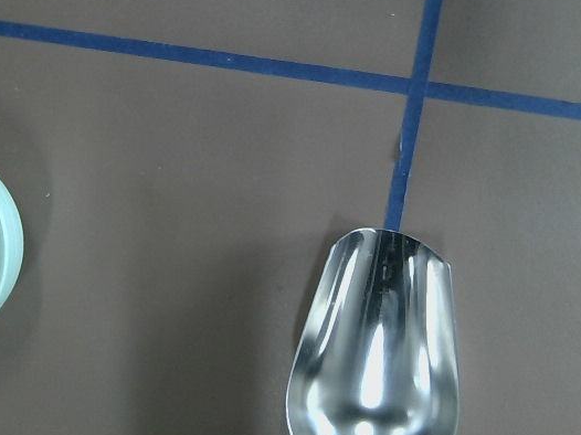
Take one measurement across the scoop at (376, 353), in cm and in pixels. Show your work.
Actual size ~ 9.3 cm
Edge pixels: (296, 353), (455, 353)
Size in pixels = 455 - 296 = 159 px
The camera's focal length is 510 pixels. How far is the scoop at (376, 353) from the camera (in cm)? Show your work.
Depth = focal length * actual size / size in pixels = 510 * 9.3 / 159 = 29.8 cm
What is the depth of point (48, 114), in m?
0.337
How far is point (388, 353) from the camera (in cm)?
29.7
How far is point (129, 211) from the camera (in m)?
0.334
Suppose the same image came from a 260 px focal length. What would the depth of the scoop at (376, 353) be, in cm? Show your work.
Depth = focal length * actual size / size in pixels = 260 * 9.3 / 159 = 15.2 cm
